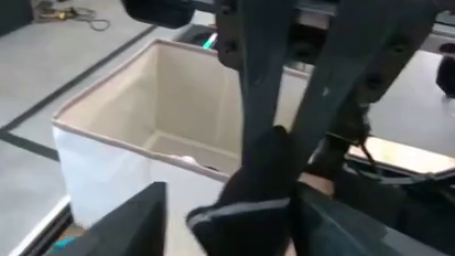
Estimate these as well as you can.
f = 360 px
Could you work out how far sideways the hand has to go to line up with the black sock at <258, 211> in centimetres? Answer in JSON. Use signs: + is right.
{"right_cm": 0.7}
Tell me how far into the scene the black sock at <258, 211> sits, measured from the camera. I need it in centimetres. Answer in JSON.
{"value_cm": 10.4}
